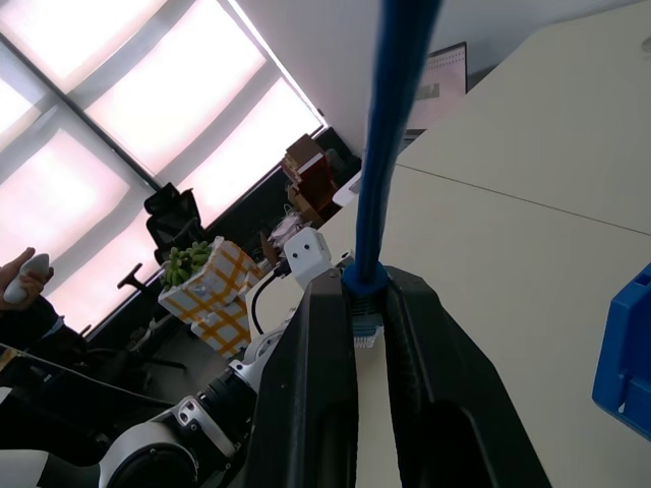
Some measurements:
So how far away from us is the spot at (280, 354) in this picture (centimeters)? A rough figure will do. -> 7
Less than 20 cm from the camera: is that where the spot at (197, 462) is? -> No
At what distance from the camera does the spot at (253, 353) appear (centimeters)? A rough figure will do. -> 35
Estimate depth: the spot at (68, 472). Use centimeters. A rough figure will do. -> 29
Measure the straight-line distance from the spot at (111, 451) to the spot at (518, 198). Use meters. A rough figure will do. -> 0.44
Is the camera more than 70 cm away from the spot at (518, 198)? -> No
